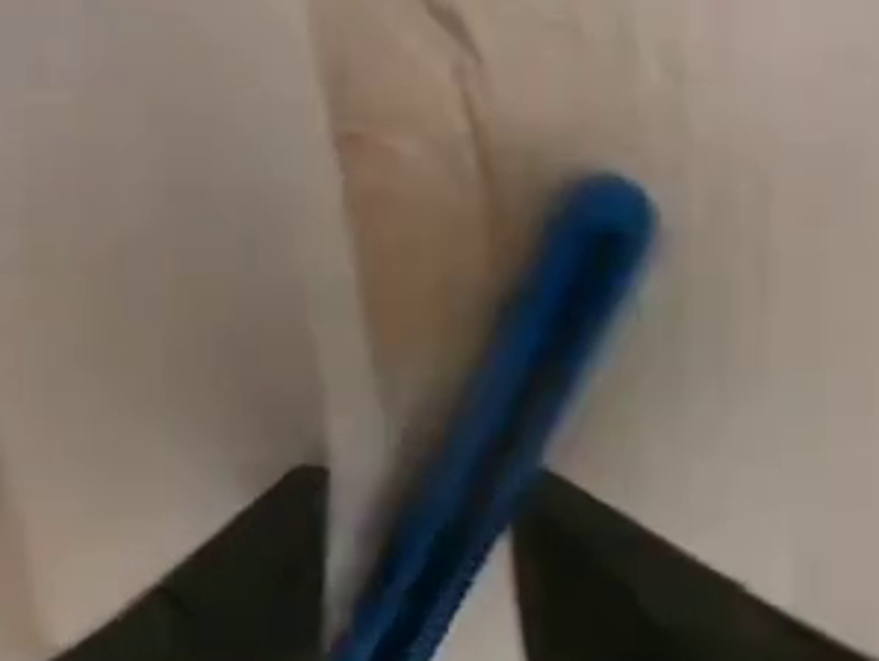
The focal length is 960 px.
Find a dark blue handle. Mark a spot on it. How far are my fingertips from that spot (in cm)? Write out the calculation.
Where the fingertips would meet: pixel (440, 499), depth ≈ 10.9 cm
Dark blue handle: pixel (461, 509), depth ≈ 10.5 cm
Ahead = object depth − fingertip depth = 10.5 − 10.9 = -0.4 cm
Right of the fingertips ≈ 0.2 cm
Down from the fingertips ≈ 0.0 cm
Total distance = √(ahead² + right² + down²) = √((-0.4)² + 0.2² + 0.0²) = 0.4 cm
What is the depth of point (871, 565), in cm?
11.1
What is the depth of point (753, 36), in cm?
8.8
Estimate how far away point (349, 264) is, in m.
0.095
